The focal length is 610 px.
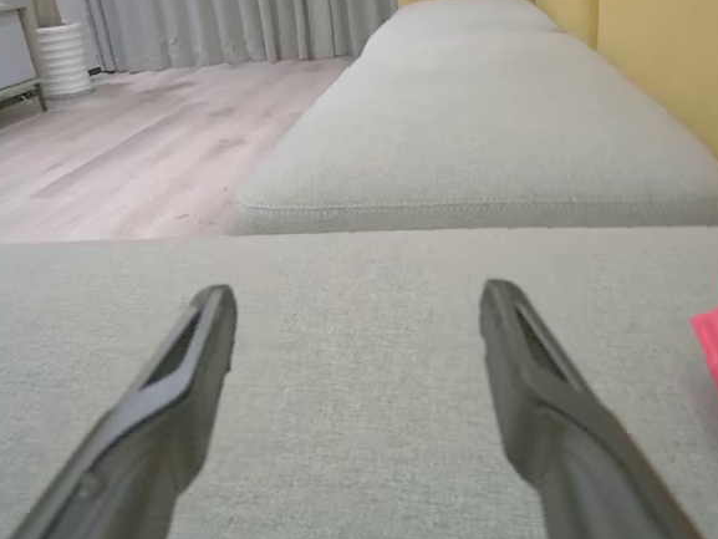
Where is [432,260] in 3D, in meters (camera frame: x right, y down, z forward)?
(0.047, -0.006, 0.398)

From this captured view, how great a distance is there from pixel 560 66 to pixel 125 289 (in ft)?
2.806

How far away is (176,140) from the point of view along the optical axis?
2.231 m

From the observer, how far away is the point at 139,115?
264.5 cm

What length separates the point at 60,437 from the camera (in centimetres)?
27.1

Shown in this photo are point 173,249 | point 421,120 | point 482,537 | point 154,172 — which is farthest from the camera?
point 154,172

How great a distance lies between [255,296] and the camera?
369 millimetres

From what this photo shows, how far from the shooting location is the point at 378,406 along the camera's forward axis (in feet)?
0.893

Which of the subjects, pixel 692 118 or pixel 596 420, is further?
pixel 692 118

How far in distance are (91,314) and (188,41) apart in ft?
12.420

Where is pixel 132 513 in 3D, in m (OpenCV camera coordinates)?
(-0.025, 0.027, 0.068)

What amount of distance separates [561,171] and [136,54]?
3823 mm

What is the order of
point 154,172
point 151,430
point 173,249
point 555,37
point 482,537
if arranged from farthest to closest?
1. point 154,172
2. point 555,37
3. point 173,249
4. point 482,537
5. point 151,430

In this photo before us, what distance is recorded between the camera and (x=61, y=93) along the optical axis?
3153mm

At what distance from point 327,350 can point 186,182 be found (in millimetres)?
1586

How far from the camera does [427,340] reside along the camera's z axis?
1.026ft

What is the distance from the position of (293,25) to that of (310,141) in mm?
3158

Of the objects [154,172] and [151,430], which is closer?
[151,430]

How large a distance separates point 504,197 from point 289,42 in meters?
3.382

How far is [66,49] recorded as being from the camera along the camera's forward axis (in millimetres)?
3111

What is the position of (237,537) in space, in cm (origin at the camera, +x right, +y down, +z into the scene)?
(-4.4, 9.6, 22.1)

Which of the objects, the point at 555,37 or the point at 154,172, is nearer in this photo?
the point at 555,37

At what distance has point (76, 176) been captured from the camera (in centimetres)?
193.9
